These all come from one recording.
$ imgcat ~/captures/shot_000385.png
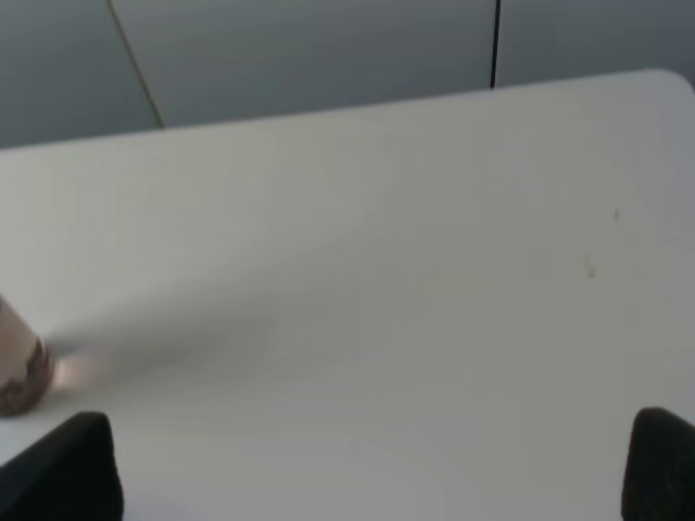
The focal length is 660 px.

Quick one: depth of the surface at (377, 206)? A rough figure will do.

Approx. 49 cm

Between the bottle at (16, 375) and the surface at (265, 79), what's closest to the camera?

The bottle at (16, 375)

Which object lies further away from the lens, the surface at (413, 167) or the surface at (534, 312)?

The surface at (413, 167)

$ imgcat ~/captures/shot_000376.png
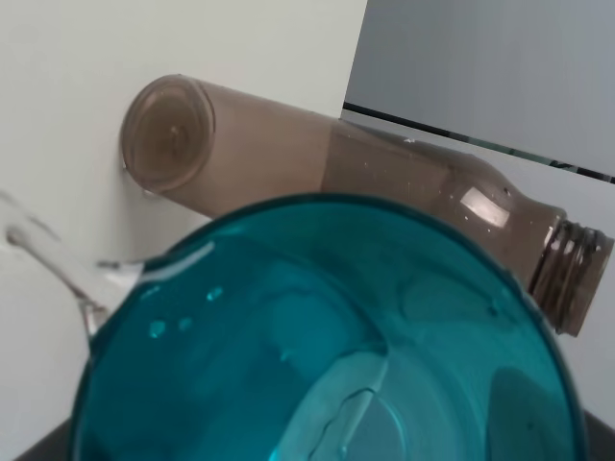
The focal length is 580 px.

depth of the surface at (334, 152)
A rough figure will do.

Approx. 24 cm

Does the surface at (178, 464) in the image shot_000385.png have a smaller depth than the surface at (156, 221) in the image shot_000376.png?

No

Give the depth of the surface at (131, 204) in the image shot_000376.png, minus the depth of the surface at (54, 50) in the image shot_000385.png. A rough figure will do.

-41 cm

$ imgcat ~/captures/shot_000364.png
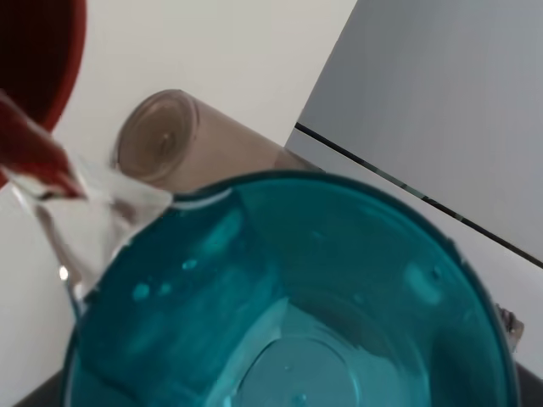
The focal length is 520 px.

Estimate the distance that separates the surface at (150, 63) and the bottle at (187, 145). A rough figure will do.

Approx. 5 cm

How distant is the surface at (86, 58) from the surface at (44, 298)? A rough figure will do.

Approx. 16 cm

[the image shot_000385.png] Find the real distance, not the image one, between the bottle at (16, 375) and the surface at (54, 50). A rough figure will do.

Approx. 45 cm

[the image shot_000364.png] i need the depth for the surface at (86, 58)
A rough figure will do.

Approx. 23 cm

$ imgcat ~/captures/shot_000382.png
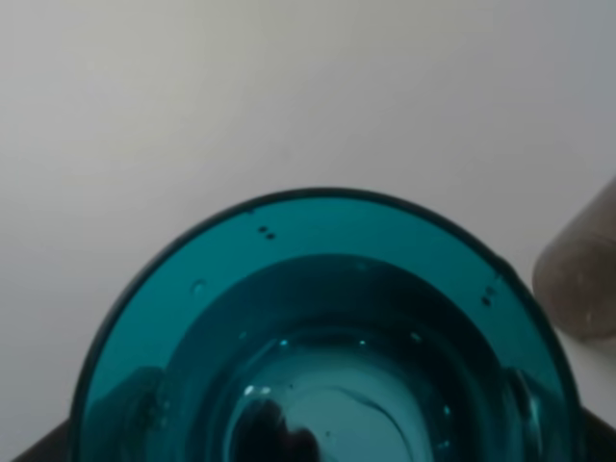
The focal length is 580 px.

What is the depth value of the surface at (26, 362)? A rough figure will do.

Approx. 33 cm

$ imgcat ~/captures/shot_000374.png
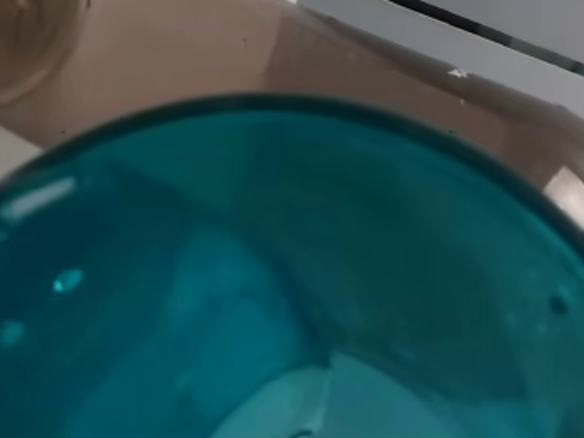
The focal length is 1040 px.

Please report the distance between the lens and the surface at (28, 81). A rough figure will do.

Approx. 29 cm

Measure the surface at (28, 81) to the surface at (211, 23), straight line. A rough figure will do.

Approx. 7 cm

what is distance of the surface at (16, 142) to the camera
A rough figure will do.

Approx. 33 cm

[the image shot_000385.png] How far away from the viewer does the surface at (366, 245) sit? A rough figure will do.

Approx. 47 cm

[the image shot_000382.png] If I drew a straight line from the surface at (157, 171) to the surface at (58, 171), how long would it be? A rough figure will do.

Approx. 6 cm

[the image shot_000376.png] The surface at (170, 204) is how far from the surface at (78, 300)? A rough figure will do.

Approx. 7 cm

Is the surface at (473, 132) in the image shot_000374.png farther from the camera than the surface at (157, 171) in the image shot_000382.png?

No

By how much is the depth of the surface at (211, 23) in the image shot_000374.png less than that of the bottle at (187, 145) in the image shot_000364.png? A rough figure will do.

5 cm

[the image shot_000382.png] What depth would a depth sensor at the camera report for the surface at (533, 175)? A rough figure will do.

Approx. 33 cm

